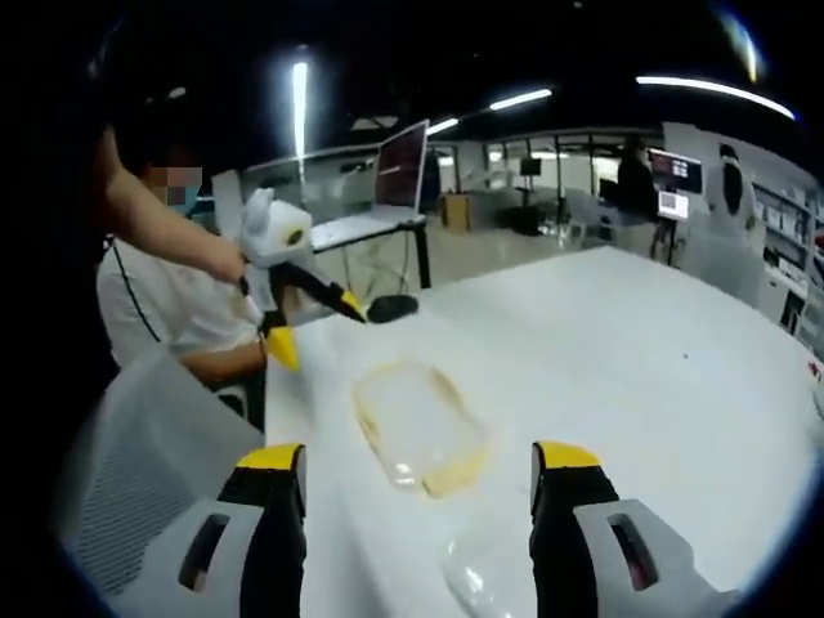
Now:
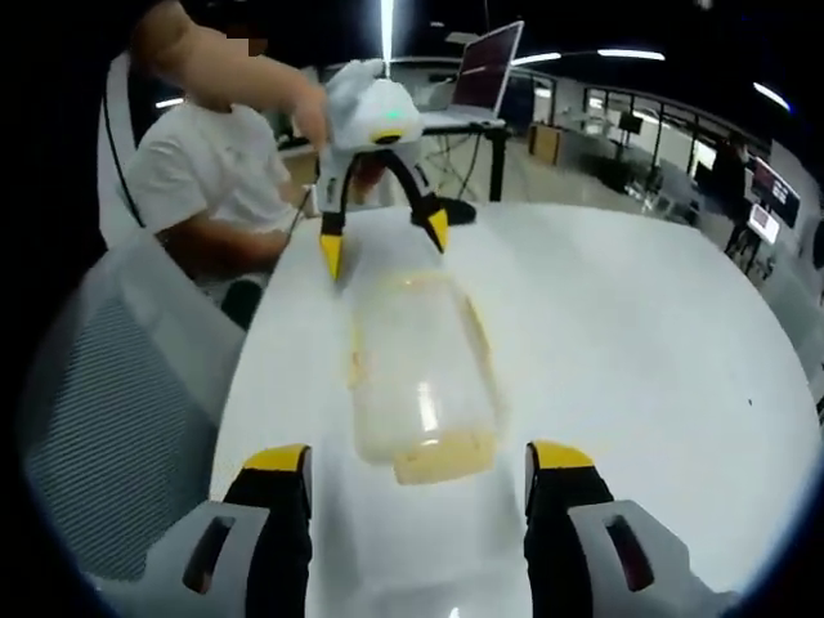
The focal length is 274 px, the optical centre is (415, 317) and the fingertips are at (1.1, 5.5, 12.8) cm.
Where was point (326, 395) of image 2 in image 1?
[354, 457]
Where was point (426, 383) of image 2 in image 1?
[423, 431]
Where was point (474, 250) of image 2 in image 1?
[427, 332]
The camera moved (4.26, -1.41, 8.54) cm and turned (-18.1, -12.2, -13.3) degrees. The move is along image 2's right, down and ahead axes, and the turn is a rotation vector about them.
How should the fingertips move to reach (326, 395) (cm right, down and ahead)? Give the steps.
Match in image 1: (354, 457)
Lens distortion: too large to triangulate
Depth ≈ 19.8 cm
Right of the camera ≈ -6.9 cm
Down from the camera ≈ 6.1 cm
Offset = (right, down, depth) - fingertips = (-6.9, 6.1, 19.8) - (1.1, 5.5, 12.8) = (-8.0, 0.6, 7.0) cm
Between the fingers? no
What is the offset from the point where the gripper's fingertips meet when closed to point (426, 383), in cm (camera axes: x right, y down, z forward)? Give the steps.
Match in image 1: (423, 431)
Lens distortion: small
Without the rotation = (423, 431) rotated by (18.1, 12.2, 13.3) degrees = (464, 346)
Shift in x = 464 - 426 = 38 px
Pixels from centre = 464 - 415 = 49 px
Depth = (focal length · move right - pixels from centre · move ahead) / shift = (274 · 4.26 - 49 · 8.54) / 38 = (1167.24 - 418.46) / 38 = 748.78 / 38 = 19.7 cm
Right of the camera = (x - centre x) · depth / focal length = (426 - 415) · 19.7 / 274 = 0.8 cm
Down from the camera = (y - centre y) · depth / focal length = (383 - 317) · 19.7 / 274 = 4.7 cm
Offset = (right, down, depth) - fingertips = (0.8, 4.7, 19.7) - (1.1, 5.5, 12.8) = (-0.3, -0.8, 6.9) cm
Between the fingers? no
